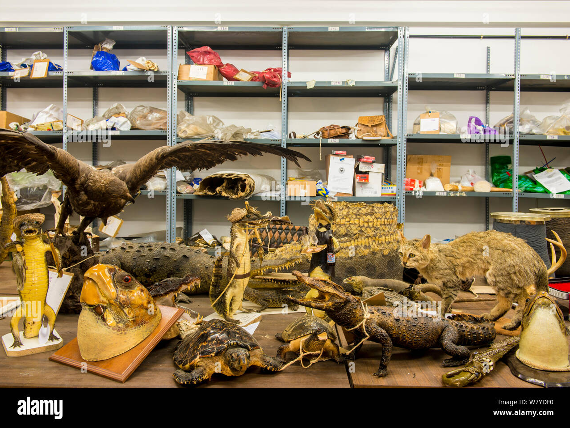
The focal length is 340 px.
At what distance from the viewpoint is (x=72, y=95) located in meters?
3.96

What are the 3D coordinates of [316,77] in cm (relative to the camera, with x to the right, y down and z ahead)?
(36, -156, 388)

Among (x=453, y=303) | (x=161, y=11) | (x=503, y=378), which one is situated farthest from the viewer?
(x=161, y=11)

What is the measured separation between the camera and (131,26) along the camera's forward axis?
10.7 ft

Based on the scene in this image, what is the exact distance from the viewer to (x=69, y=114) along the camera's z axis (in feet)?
11.3

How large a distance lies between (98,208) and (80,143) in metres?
2.87

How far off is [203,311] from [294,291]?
1.51 feet

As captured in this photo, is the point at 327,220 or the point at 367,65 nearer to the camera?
the point at 327,220

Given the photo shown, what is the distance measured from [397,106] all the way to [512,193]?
1.42 metres

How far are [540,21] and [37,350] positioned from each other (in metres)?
5.00

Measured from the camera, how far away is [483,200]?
3.87m

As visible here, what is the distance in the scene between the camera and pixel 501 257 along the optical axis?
1.40 metres

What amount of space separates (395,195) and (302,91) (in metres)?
1.50

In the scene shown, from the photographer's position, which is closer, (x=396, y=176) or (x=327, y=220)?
(x=327, y=220)

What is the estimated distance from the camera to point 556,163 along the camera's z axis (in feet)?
12.5

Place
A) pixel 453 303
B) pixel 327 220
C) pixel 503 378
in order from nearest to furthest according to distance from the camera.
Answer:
pixel 503 378, pixel 327 220, pixel 453 303

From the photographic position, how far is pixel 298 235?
91.3 inches

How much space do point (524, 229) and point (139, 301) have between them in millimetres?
2054

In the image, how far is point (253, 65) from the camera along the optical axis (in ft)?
12.7

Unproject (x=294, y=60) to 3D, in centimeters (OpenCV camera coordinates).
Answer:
(11, -176, 388)

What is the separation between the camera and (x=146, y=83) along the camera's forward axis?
383cm

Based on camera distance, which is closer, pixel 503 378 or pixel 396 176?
pixel 503 378

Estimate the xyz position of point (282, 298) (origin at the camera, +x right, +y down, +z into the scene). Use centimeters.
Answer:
(-1, 43, 171)
